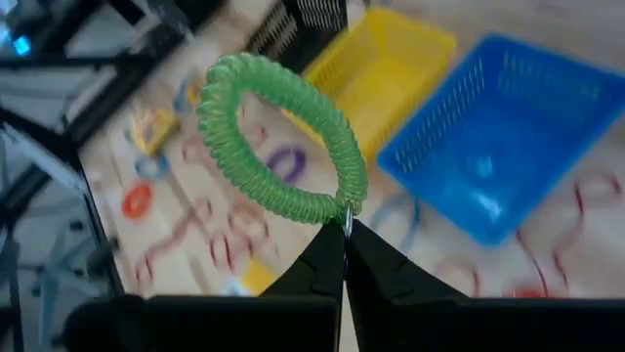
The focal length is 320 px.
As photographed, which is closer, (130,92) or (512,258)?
(512,258)

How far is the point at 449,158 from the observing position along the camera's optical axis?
0.992 feet

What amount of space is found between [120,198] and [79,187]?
11.0 cm

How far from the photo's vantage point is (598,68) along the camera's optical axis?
0.743ft

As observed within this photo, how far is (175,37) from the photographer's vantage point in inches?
23.09

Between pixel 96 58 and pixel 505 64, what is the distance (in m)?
0.603

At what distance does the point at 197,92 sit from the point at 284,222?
0.951 feet

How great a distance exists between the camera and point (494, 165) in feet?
0.934

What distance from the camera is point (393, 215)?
0.309 m

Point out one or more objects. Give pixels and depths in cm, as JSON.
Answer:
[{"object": "green coil", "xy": [278, 137], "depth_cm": 40.7}, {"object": "blue bin", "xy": [489, 147], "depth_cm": 29.2}]

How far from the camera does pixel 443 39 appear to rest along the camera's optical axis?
0.960ft

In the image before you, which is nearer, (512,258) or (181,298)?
(181,298)

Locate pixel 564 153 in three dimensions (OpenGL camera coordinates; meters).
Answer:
(0.212, 0.020, -0.264)

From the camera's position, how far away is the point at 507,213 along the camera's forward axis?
0.265 meters

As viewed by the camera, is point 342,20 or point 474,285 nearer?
point 474,285

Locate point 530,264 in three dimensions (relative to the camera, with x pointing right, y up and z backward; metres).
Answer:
(0.172, -0.069, -0.248)

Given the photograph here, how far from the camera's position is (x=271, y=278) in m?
0.327

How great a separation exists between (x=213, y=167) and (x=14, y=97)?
453mm
